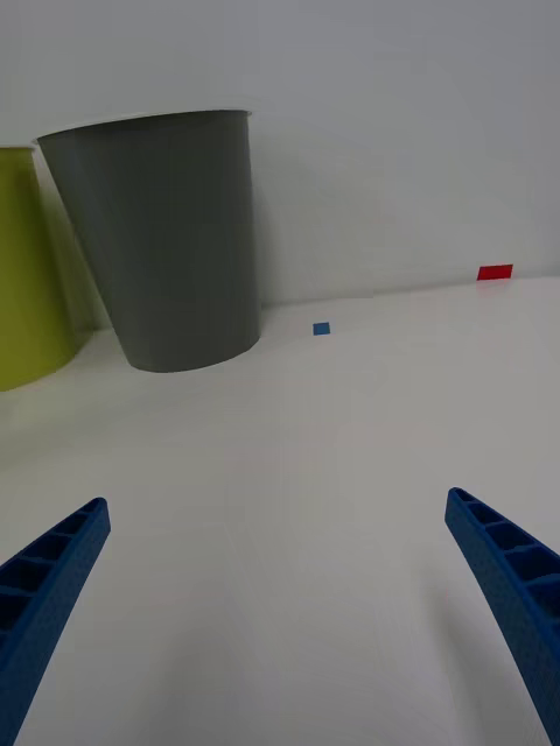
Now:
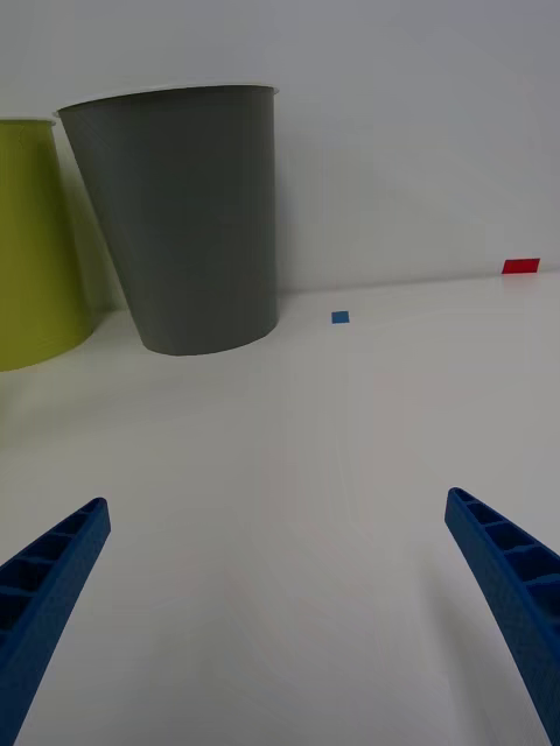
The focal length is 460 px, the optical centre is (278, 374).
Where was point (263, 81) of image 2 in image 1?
[238, 104]
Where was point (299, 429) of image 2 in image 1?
[285, 438]
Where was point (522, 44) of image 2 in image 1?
[481, 64]
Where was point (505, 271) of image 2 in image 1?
[480, 277]
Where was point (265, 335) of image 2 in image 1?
[249, 348]
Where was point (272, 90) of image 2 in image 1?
[246, 113]
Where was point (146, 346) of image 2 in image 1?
[132, 364]
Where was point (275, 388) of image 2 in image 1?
[261, 400]
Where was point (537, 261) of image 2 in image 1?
[510, 267]
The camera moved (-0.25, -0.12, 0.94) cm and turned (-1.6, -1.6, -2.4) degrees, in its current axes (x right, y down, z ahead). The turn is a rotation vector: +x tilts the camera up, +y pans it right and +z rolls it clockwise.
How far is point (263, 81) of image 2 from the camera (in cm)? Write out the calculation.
In image 1: (238, 104)
Lens distortion: small
Corrected for the turn = (238, 104) rotated by (1.6, 1.6, 2.4) degrees = (262, 86)
Shift in y = 86 - 81 = 5 px, too small to triangulate
Depth ≈ 49.7 cm
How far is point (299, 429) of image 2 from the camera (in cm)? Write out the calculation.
In image 1: (285, 438)
Lens distortion: small
Corrected for the turn = (285, 438) rotated by (1.6, 1.6, 2.4) degrees = (295, 426)
Shift in x = 295 - 299 = -4 px, too small to triangulate
Depth ≈ 32.3 cm
